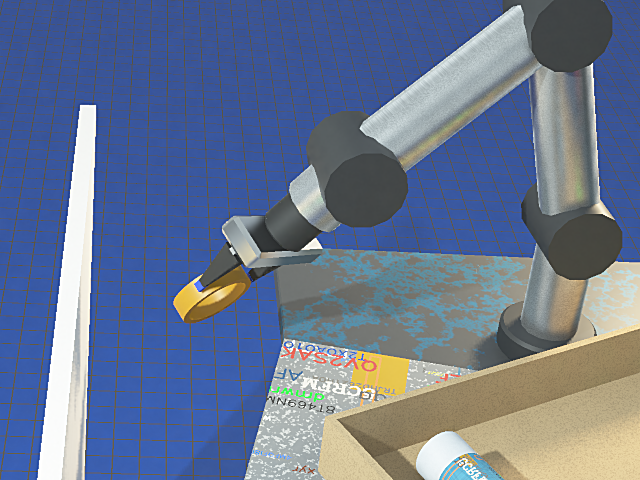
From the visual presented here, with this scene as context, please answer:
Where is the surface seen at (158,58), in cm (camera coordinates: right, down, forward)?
(-44.9, -50.4, 415.3)

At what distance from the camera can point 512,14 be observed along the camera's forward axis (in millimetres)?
1625

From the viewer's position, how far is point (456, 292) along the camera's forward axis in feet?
6.500

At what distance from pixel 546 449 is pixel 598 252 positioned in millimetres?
243

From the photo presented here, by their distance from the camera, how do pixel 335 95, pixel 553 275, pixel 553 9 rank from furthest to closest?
pixel 335 95 > pixel 553 275 > pixel 553 9

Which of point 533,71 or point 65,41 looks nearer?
point 533,71

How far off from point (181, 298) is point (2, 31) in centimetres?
266.8

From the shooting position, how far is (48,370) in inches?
113.13

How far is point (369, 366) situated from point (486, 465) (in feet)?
0.905

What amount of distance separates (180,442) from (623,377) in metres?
1.106

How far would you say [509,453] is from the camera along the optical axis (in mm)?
1690

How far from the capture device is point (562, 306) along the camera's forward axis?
181.7 centimetres

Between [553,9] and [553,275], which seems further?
[553,275]

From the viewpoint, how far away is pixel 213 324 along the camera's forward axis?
3066mm

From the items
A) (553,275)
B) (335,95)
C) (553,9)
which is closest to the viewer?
(553,9)

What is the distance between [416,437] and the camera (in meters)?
1.682

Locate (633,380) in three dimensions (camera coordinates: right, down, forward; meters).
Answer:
(0.386, 0.173, 1.840)

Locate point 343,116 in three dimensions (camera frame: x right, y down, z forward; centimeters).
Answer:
(2.6, -13.7, 165.4)

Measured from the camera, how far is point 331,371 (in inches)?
70.65

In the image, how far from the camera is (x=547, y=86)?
5.447 ft

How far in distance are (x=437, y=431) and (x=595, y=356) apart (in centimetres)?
23.0

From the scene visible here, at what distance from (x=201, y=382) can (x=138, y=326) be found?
0.221 meters

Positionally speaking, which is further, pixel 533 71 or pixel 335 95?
pixel 335 95
